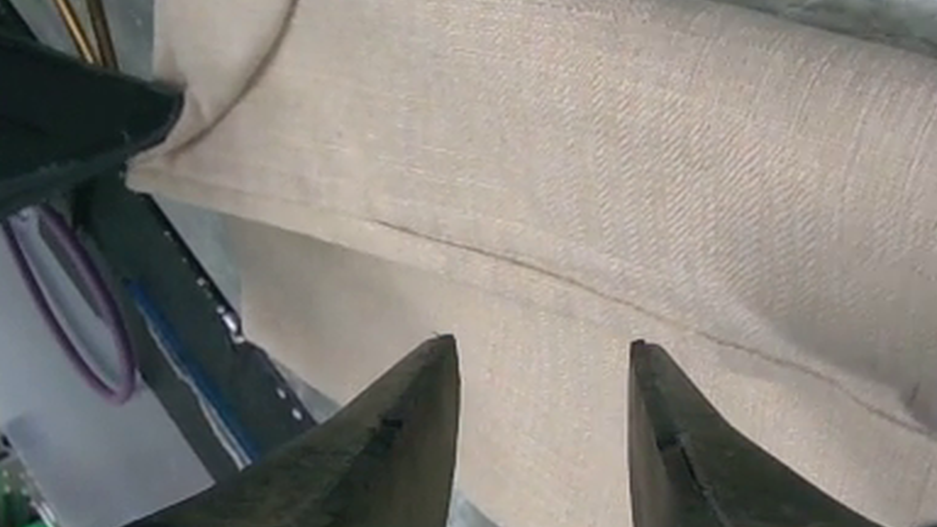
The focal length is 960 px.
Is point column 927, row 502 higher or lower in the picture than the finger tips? Point column 927, row 502 is lower in the picture.
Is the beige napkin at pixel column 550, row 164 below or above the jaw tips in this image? In the image, the beige napkin at pixel column 550, row 164 is above the jaw tips.
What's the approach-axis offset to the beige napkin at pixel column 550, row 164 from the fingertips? The approach depth from the fingertips to the beige napkin is about 2.4 inches.
